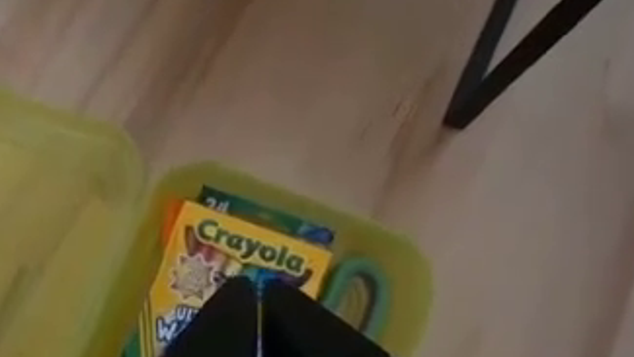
Estimate the distance between the camera and the spot at (x=469, y=309). Measure in mm. Digits only.
336

Please tell me the depth of the crayon box seen at (x=198, y=272) as seen from the camera. Measure in mm. Digits only.
278

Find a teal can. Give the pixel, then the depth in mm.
not in view

